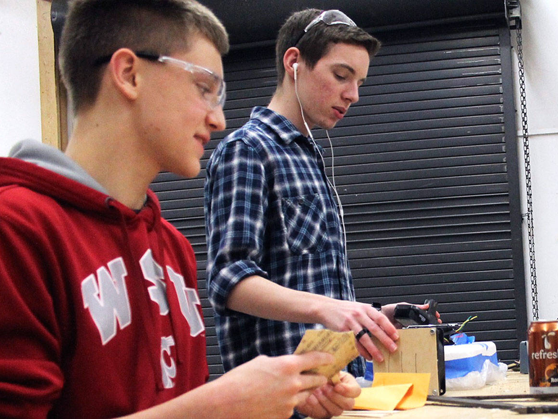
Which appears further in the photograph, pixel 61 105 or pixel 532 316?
pixel 61 105

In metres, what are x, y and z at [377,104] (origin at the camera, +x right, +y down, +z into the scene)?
(0.63, -0.68, 4.34)

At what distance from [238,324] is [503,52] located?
3190 millimetres

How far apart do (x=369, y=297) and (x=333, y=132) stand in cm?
108

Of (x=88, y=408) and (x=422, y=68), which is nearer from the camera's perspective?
(x=88, y=408)

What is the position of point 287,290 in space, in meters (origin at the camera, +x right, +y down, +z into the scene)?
(0.02, 0.17, 1.45)

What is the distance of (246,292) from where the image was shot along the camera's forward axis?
1.49 meters

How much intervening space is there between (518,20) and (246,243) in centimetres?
326

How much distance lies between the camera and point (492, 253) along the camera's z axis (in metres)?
4.06

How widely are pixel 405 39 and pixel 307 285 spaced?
3.06 metres

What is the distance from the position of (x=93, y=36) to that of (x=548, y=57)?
3686mm

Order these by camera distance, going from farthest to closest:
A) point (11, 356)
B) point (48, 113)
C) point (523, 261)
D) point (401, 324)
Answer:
point (48, 113)
point (523, 261)
point (401, 324)
point (11, 356)

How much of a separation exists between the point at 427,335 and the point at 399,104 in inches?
117

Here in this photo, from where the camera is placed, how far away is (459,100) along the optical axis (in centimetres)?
419

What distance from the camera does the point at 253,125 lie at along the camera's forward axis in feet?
5.83

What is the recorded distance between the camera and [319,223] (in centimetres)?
172

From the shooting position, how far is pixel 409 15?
13.6 ft

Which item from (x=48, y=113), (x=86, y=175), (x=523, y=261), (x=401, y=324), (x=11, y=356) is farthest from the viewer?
(x=48, y=113)

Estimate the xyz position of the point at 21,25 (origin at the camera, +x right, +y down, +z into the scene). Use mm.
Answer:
(-1818, -1302, 4820)

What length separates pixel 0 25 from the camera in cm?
483

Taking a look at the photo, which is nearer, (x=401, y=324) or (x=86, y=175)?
(x=86, y=175)

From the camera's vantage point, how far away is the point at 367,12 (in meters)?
4.14

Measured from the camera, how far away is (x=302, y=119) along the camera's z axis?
1861 millimetres
